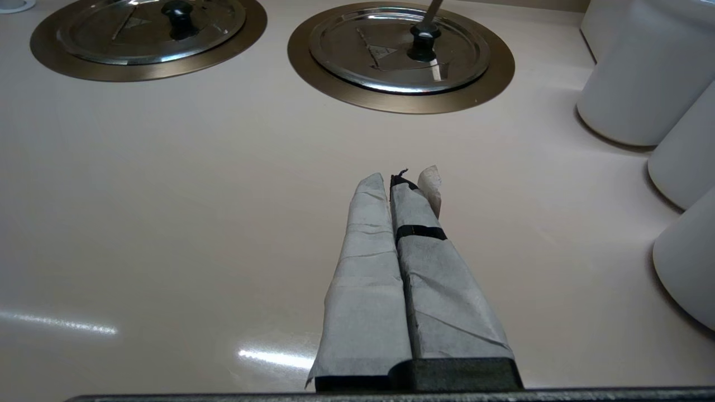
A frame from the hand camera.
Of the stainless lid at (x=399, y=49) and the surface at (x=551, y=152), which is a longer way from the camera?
the stainless lid at (x=399, y=49)

